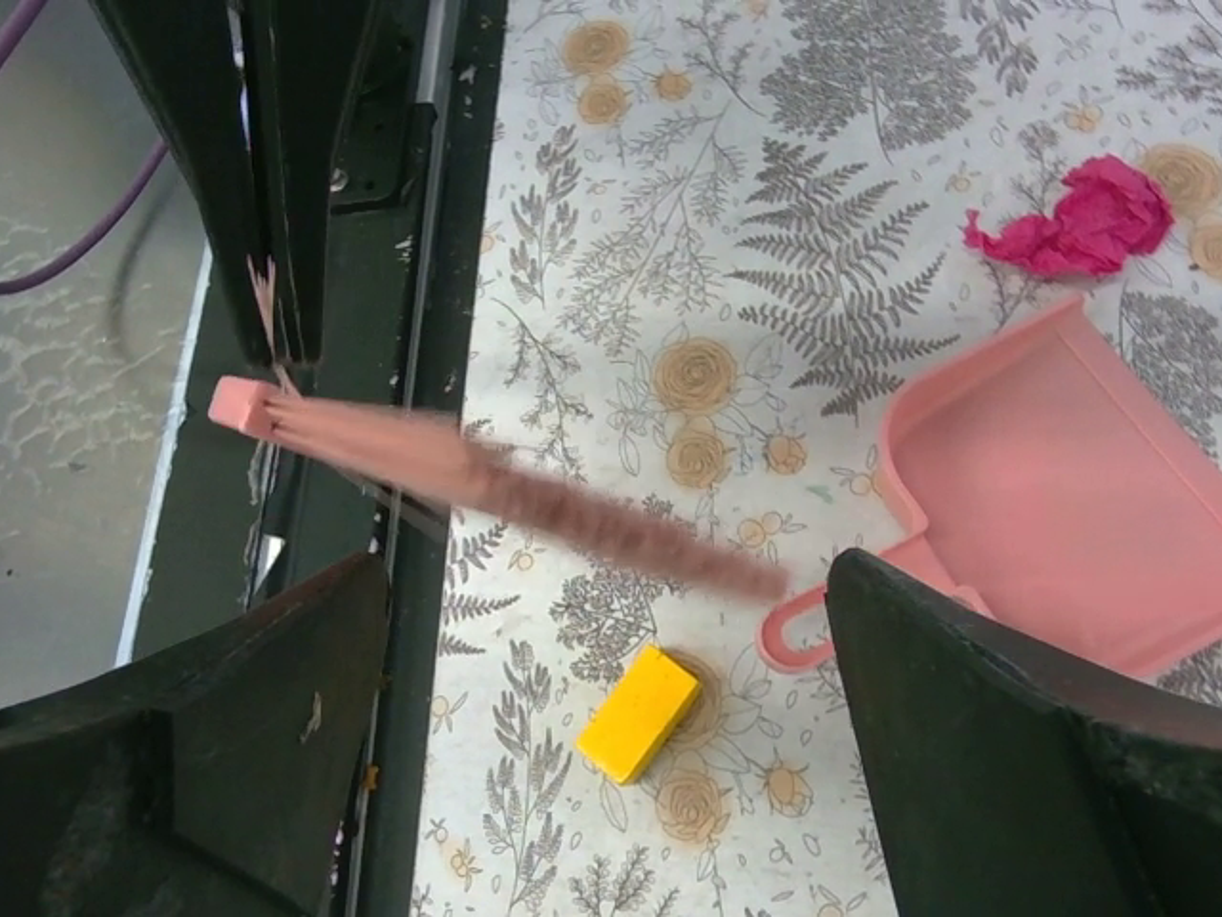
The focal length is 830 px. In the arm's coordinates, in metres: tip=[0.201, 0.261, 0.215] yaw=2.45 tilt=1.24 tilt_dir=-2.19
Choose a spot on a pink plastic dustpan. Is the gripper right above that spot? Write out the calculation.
Pink plastic dustpan: pixel (1072, 514)
Where the gripper would land: (708, 687)
Offset right in the image ≈ 0.152 m
Offset up in the image ≈ 0.065 m
Image right, in the arm's axes = (cos(yaw), sin(yaw)) = (cos(2.45), sin(2.45)) = (-0.770, 0.638)
Image up, in the arm's axes = (-sin(yaw), cos(yaw)) = (-0.638, -0.770)
Move = offset right × image right + offset up × image up = 0.152 × (-0.770, 0.638) + 0.065 × (-0.638, -0.770) = (-0.159, 0.047) m
Goal = tip + move = (0.201, 0.261) + (-0.159, 0.047) = (0.042, 0.308) m
Distance to move = √((-0.159)² + 0.047²) = 0.166 m
Lined up (within 0.02 m)? 0.166 ≥ 0.02, so no
